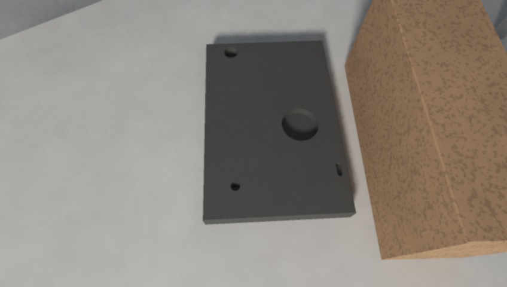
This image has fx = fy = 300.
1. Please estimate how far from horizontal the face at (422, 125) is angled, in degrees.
90
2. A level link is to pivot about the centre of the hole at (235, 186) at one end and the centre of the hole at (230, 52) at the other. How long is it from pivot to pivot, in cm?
14
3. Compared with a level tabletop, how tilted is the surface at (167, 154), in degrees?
0
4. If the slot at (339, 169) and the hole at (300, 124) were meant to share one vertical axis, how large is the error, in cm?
5
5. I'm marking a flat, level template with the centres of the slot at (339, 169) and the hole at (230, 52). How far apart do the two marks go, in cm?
15
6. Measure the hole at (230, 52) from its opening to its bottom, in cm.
1
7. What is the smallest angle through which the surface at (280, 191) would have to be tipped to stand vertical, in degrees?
90
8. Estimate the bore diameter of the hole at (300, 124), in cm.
3
